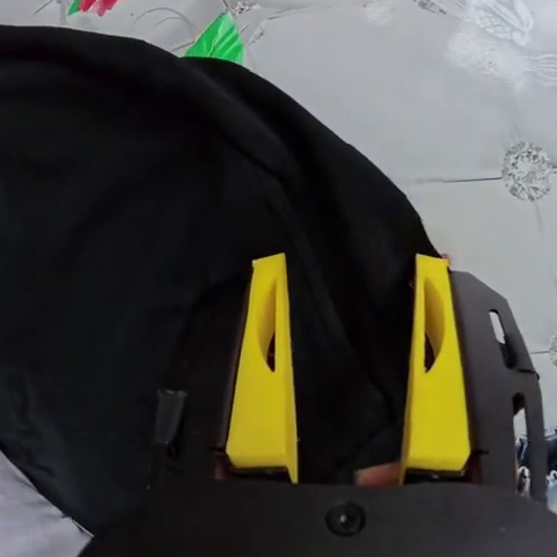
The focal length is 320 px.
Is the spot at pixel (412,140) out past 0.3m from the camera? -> no
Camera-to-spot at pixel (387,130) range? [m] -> 0.154m
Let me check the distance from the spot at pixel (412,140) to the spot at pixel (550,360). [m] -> 0.165m
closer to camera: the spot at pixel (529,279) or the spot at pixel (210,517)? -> the spot at pixel (210,517)
